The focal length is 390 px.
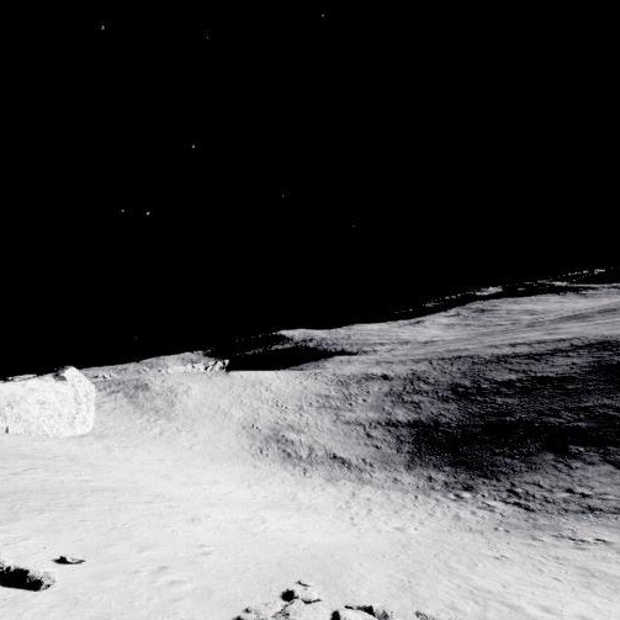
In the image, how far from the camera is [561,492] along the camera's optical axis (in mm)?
30107

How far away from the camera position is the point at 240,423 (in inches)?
2330

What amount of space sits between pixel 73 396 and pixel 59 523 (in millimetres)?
34939

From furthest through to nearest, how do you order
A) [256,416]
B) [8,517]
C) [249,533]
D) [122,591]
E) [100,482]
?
[256,416] → [100,482] → [249,533] → [8,517] → [122,591]

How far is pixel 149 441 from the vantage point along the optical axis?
4631 cm

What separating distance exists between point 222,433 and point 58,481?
35200mm

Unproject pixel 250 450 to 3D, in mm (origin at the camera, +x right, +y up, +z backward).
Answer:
(-7632, -18651, -50194)

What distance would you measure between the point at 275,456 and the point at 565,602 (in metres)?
39.6

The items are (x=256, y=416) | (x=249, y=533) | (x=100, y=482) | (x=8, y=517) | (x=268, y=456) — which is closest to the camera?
(x=8, y=517)

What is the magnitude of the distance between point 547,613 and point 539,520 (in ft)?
55.4

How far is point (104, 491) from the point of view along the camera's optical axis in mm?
20159

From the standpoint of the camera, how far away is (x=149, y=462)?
37.2m

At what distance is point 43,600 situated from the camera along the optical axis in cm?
893

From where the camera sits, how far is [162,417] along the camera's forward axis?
56474mm

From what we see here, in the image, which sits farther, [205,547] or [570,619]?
[205,547]

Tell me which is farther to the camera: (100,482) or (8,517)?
(100,482)

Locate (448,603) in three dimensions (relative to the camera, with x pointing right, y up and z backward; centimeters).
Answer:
(458, -982, -1228)

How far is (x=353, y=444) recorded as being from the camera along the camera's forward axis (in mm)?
52595

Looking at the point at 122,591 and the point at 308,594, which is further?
the point at 308,594

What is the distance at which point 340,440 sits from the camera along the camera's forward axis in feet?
177

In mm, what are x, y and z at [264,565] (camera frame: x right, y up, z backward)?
(-1665, -9470, -13875)

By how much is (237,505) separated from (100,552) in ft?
42.5

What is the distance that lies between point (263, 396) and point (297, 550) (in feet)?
191
